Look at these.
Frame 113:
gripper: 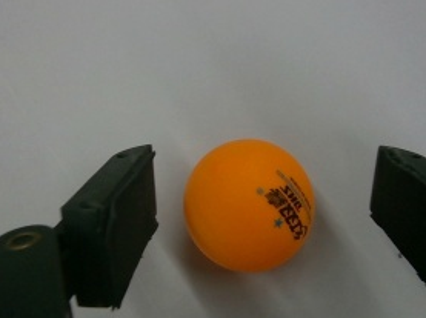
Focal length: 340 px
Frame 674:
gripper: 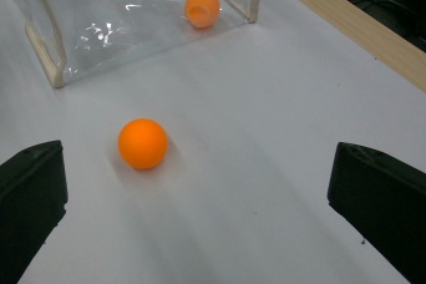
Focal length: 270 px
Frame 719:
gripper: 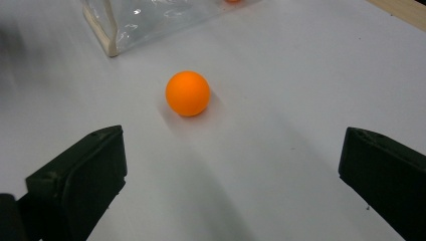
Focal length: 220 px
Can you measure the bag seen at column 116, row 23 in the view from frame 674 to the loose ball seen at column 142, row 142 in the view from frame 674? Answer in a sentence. My estimate is 190 millimetres.
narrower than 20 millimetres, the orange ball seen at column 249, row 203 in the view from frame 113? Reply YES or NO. NO.
